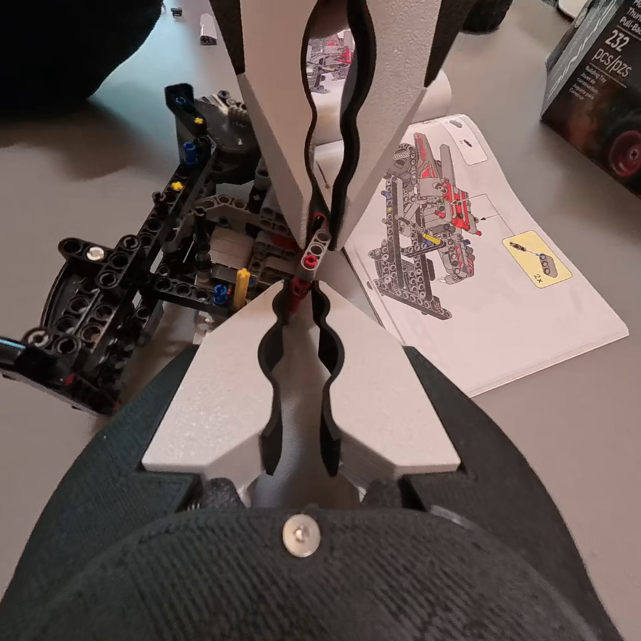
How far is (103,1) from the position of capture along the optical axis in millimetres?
162

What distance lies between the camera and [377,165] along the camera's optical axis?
4.66 inches

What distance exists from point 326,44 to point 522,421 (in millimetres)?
338

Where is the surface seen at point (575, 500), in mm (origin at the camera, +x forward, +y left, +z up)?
(151, -112, -79)

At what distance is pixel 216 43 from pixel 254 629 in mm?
388

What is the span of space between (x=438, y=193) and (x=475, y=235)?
3.7cm

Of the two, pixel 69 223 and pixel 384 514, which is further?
pixel 69 223

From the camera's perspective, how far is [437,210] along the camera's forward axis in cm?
21.0

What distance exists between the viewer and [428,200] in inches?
8.31

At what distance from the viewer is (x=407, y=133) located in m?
0.23

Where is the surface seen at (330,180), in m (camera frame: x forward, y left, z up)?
(0.206, -0.006, 0.092)

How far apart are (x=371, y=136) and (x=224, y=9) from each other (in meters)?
0.06

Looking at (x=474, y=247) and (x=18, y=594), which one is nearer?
(x=18, y=594)

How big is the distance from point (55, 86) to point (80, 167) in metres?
0.06

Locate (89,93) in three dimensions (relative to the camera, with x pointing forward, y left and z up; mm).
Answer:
(227, 176, 174)

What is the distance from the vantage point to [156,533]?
49mm

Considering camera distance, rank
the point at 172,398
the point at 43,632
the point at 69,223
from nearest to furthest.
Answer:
1. the point at 43,632
2. the point at 172,398
3. the point at 69,223

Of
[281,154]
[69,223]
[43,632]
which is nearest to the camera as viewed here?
[43,632]

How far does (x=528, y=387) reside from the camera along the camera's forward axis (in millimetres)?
171

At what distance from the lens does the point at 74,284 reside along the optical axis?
10.8cm

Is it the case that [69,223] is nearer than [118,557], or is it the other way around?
[118,557]

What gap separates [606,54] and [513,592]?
306 mm

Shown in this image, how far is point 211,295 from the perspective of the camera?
0.13 m
